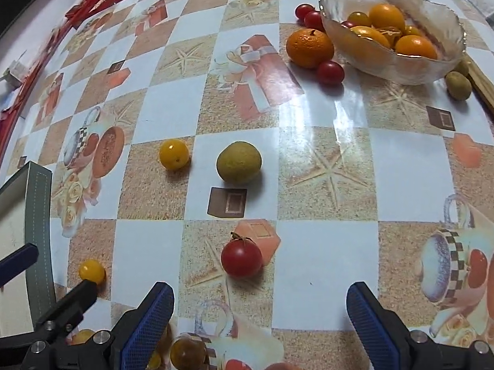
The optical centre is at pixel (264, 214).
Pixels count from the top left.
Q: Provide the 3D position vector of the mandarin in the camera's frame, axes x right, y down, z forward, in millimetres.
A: (38, -126, 148)
